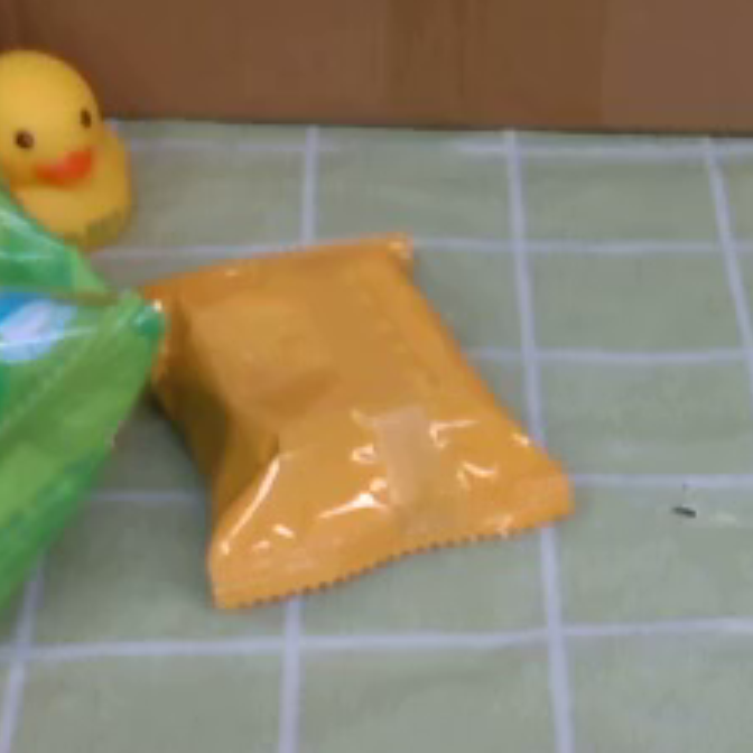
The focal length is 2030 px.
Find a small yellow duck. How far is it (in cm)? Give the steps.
Pixel: (52, 146)
Endpoints: (1, 56), (108, 239)
Size in the image = √((108 − 1)² + (239 − 56)²) = 212 px
Real size ≈ 4.5 cm
Depth = focal length × real size / size in the image = 2030 × 4.5 / 212 = 43.1 cm
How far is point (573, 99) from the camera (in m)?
0.49
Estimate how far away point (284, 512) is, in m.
0.37
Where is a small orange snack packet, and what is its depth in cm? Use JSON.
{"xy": [351, 442], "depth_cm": 37.7}
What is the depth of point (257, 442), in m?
0.38
